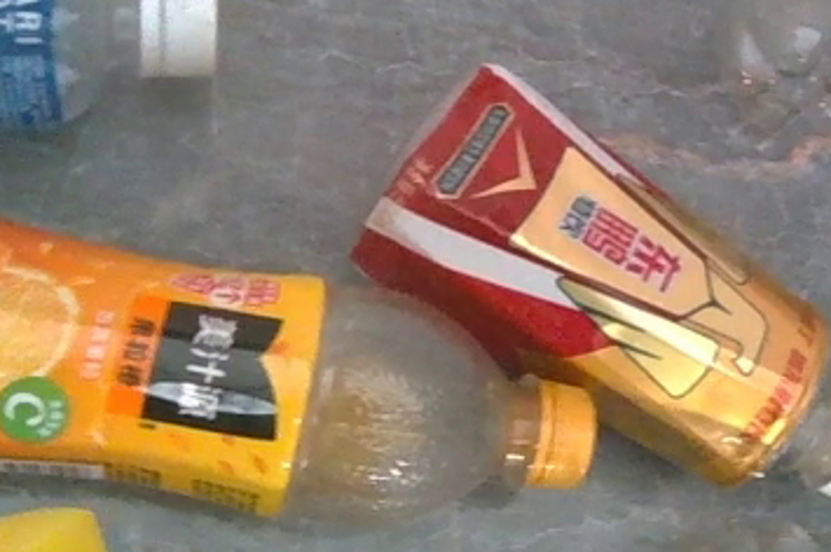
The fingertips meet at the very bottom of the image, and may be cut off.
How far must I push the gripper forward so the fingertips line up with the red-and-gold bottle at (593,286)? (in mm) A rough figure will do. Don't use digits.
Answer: one hundred forty-nine millimetres
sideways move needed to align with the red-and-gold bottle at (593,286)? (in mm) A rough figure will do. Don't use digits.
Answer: ten millimetres to the right
